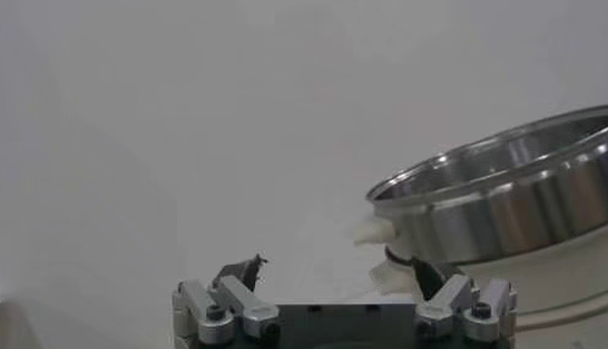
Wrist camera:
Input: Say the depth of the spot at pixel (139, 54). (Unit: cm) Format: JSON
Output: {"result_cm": 71.4}
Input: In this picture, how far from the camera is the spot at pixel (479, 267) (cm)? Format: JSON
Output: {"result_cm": 34.6}
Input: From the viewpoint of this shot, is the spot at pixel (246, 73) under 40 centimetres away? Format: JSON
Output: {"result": false}
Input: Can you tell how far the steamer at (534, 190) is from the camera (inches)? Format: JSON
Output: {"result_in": 12.6}
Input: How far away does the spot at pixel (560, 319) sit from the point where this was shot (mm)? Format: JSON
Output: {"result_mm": 326}
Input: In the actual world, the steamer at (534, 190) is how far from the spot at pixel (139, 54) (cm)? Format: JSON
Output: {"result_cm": 65.8}
